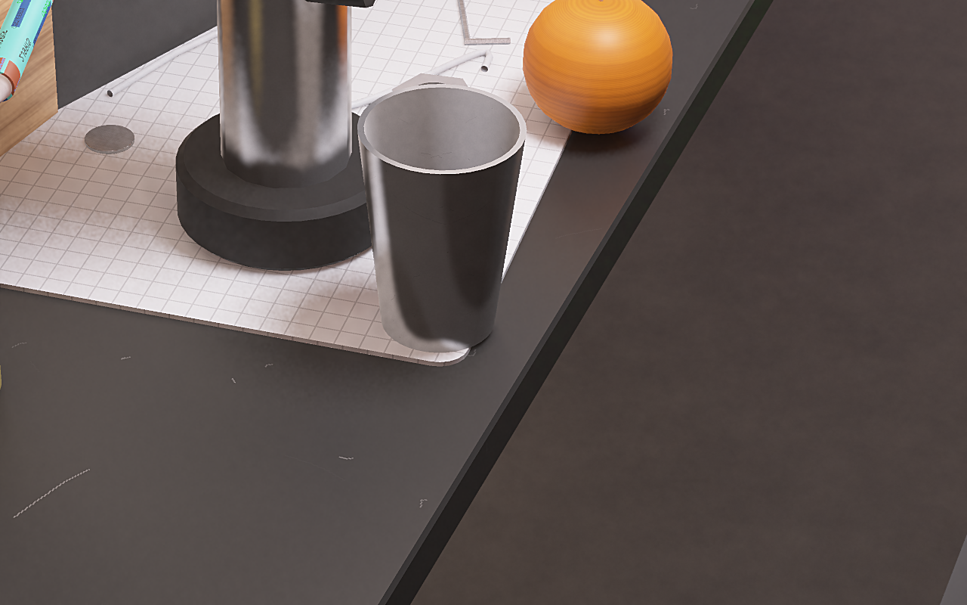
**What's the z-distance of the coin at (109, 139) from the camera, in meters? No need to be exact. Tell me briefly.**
It's 1.6 m away.

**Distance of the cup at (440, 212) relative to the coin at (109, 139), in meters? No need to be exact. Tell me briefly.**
They're about 0.3 m apart.

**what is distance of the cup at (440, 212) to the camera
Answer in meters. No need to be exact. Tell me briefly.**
About 1.4 m from the camera.

